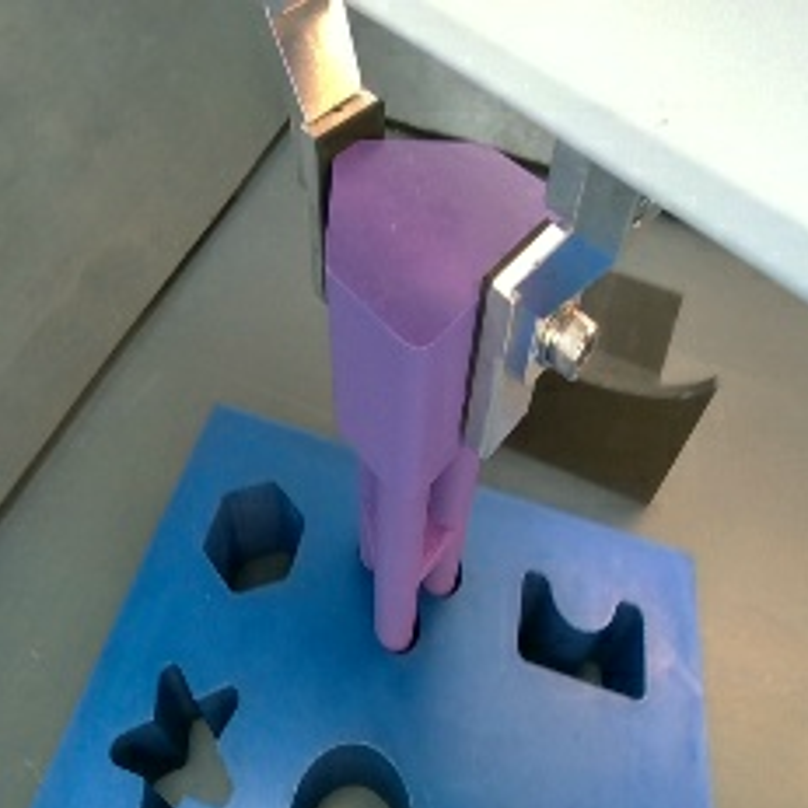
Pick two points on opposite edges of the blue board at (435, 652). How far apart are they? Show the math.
Real span ≈ 23.1 cm
Endpoints: (106, 652), (697, 652)
Span in the image = 697 - 106 = 591 px
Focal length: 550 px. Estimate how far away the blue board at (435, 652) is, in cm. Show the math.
Depth = focal length · real span / span in the image = 550 · 23.1 / 591 = 21.5 cm
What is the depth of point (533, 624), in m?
0.25
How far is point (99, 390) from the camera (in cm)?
33.7
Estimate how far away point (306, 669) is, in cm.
20.8
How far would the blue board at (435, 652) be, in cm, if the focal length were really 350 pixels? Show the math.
Depth = focal length · real span / span in the image = 350 · 23.1 / 591 = 13.7 cm
